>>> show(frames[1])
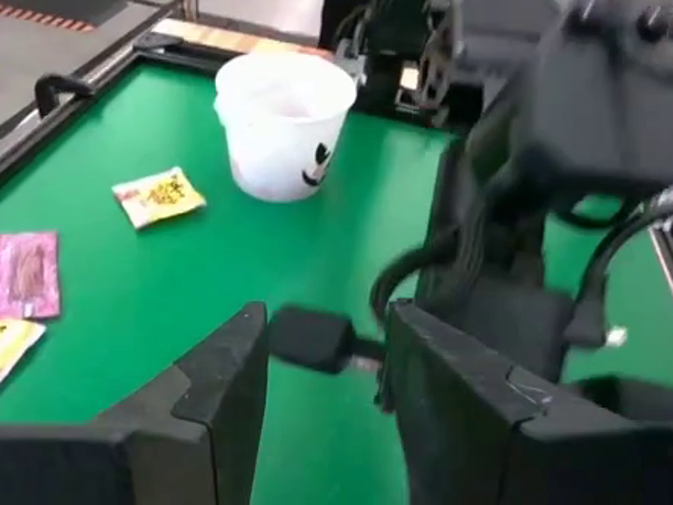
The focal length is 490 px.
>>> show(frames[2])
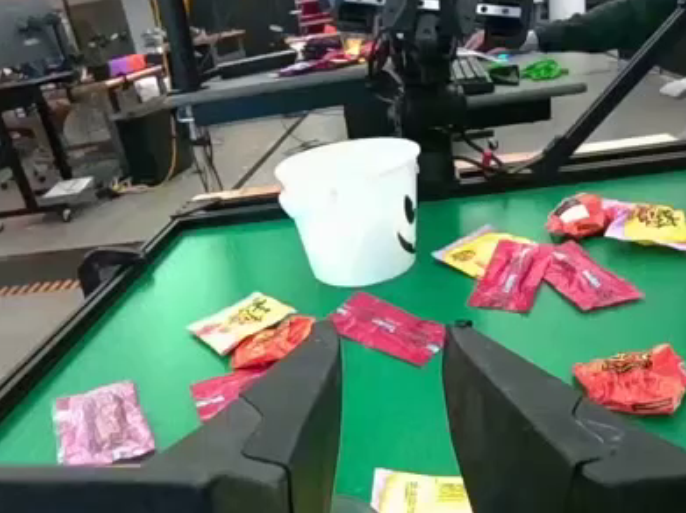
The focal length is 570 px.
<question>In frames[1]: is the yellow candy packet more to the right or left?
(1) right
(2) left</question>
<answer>(2)</answer>
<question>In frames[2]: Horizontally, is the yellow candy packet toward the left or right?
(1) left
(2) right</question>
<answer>(2)</answer>
